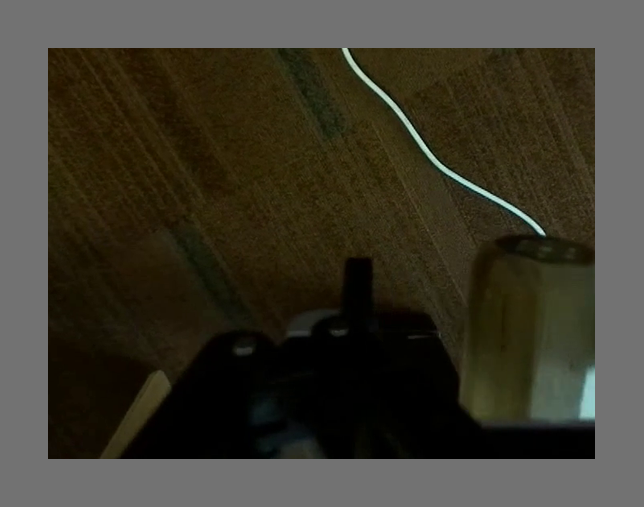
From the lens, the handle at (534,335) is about 142 millimeters away.
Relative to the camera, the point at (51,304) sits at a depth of 1019 millimeters.
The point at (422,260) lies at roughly 1036 millimeters from the camera.
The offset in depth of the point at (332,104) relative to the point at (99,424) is -142 millimeters.
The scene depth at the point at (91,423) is 1088 millimeters.
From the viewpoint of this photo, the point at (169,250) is 1004 millimeters away.
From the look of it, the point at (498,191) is 1006 millimeters from the camera.
